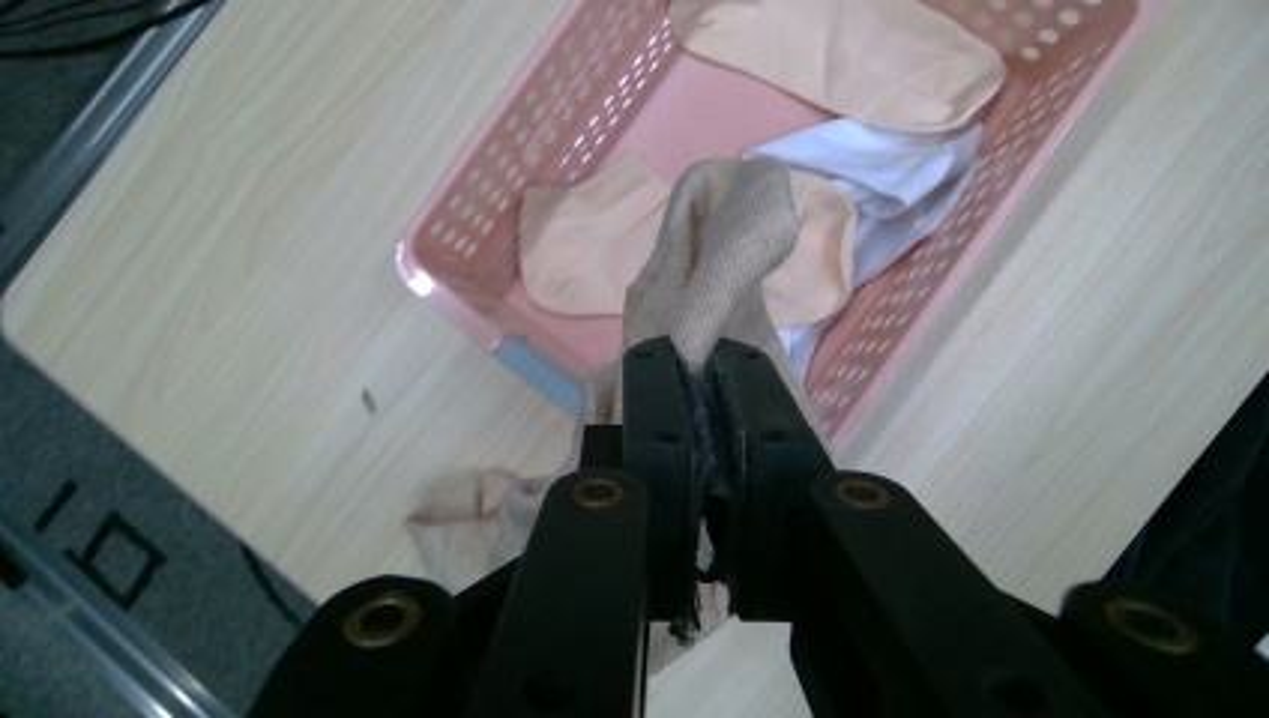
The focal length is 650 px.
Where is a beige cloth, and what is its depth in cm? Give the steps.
Pixel: (875, 58)
Edge pixels: (731, 65), (1004, 65)
Apparent size = 1004 − 731 = 273 px
True size ≈ 14.6 cm
Distance = focal length × true size / apparent size = 650 × 14.6 / 273 = 34.8 cm
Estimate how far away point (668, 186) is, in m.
0.362
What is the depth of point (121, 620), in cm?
101.8
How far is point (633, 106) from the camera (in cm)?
36.7
